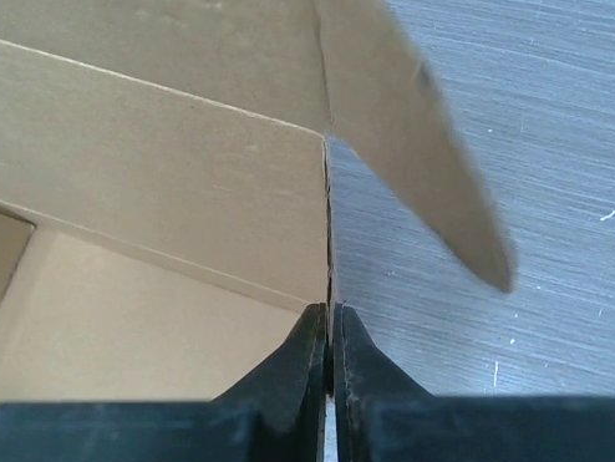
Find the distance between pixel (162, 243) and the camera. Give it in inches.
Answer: About 12.5in from the camera.
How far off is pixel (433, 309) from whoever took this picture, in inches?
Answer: About 13.1in.
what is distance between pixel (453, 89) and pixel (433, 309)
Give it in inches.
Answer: About 6.5in.
